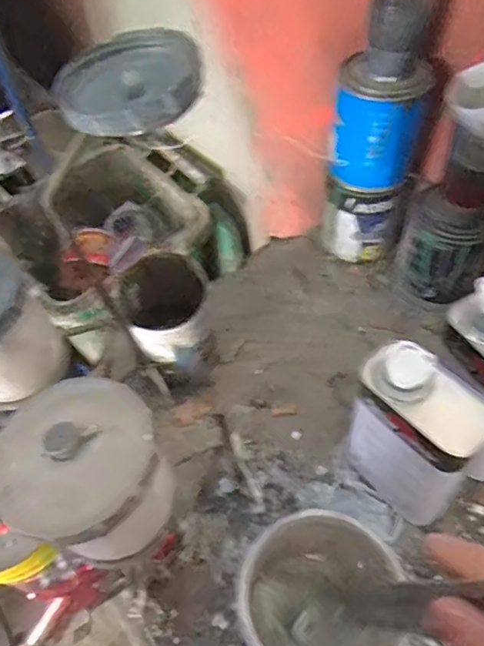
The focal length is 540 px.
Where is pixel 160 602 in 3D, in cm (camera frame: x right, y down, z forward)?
(-8.1, 27.8, 53.8)

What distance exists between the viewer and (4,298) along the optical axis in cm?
40.0

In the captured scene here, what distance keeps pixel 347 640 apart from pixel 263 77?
855 mm

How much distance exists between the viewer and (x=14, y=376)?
1.469 ft

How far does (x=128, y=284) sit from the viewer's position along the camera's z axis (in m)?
0.617

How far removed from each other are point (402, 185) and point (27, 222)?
890 millimetres

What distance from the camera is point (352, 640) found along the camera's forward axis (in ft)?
1.195

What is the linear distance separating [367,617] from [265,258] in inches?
20.64

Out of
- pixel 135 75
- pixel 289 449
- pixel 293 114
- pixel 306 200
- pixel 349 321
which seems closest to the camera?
pixel 135 75

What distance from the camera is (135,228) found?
1.336 metres

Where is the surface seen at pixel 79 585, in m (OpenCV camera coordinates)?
(-0.138, 0.224, 0.462)

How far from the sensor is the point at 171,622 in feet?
1.744

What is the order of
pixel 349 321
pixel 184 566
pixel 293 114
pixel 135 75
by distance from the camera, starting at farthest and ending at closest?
pixel 293 114, pixel 349 321, pixel 184 566, pixel 135 75

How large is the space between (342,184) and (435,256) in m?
0.148

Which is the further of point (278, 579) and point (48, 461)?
point (278, 579)

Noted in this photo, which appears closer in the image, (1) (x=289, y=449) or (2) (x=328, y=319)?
(1) (x=289, y=449)

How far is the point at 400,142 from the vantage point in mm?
649

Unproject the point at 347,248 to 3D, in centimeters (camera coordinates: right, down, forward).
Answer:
(15.0, -10.6, 76.8)

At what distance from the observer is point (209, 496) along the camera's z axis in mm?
595

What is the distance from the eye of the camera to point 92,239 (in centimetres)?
127.2

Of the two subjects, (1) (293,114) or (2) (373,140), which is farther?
(1) (293,114)

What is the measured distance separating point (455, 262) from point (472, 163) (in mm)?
130

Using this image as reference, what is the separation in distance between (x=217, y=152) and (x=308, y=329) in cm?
56.2
